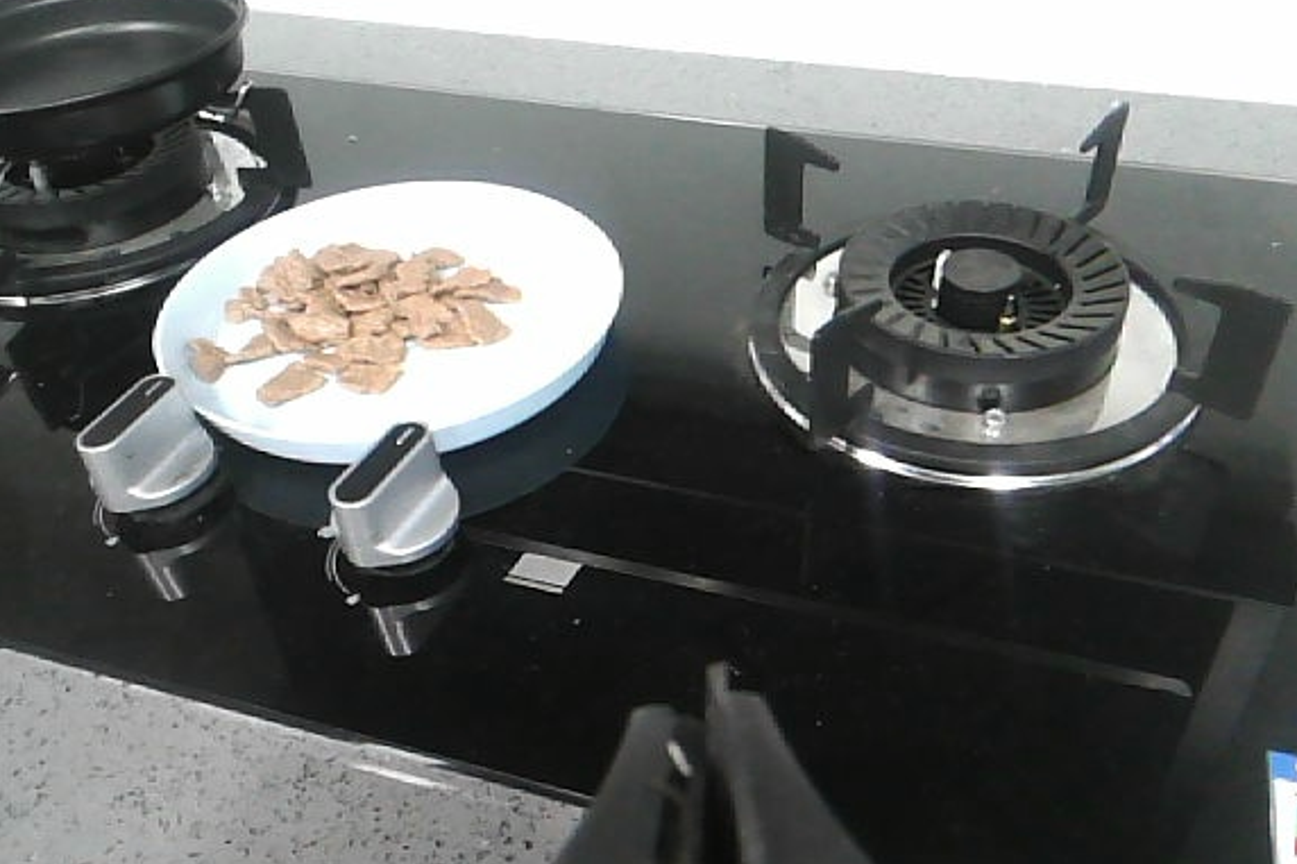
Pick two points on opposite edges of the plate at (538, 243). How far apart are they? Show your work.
True size ≈ 18.0 cm
Edge pixels: (153, 349), (619, 293)
Apparent size = √((619 − 153)² + (349 − 293)²) = 469 px
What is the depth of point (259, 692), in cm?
33.9
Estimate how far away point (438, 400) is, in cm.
43.0
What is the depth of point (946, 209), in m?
0.471
